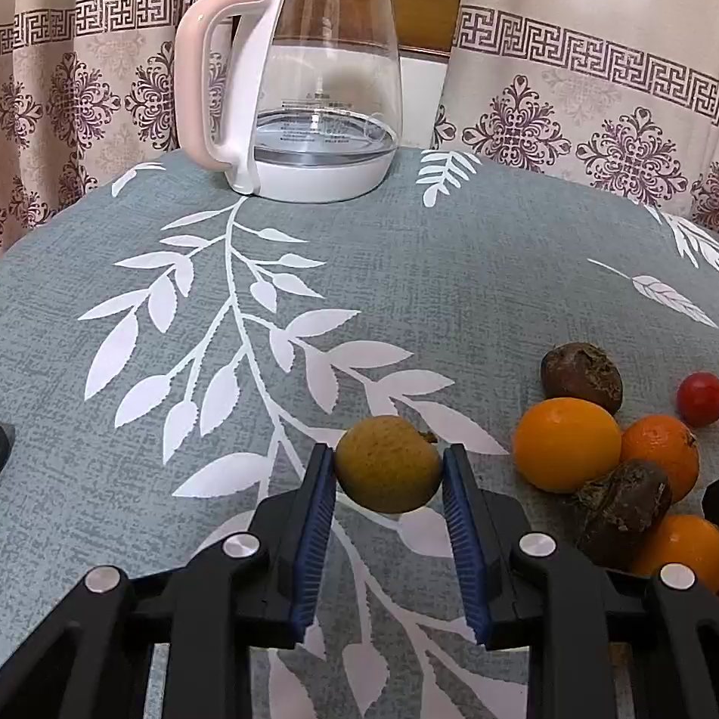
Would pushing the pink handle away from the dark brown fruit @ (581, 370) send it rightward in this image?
no

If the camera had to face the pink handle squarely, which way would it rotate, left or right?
left

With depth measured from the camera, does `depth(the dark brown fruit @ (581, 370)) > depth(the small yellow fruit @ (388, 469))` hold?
yes

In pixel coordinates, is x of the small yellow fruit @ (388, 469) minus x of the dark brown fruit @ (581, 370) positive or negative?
negative

